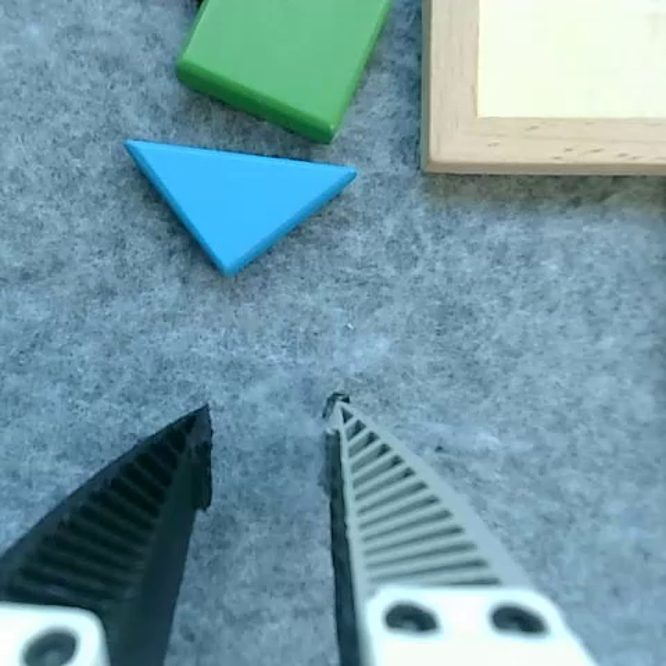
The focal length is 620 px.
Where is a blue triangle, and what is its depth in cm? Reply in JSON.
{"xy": [242, 201], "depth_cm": 12.2}
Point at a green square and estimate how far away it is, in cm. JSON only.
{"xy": [286, 57], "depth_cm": 12.2}
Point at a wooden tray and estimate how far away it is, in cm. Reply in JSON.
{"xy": [522, 146], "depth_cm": 12.2}
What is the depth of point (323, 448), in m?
0.123
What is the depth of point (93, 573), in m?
0.084
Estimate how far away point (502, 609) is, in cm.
7.2
